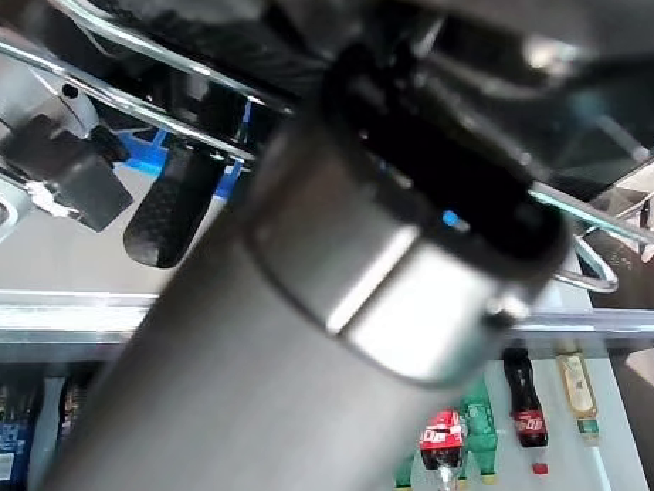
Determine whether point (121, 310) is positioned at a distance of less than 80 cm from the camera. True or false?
True.

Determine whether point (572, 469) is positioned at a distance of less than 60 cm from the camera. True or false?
False.

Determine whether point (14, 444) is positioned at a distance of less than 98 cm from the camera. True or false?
True.

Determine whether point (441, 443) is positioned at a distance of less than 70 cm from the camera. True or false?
True.

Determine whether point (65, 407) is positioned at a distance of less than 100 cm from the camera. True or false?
True.

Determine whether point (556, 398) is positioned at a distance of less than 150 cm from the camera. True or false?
True.

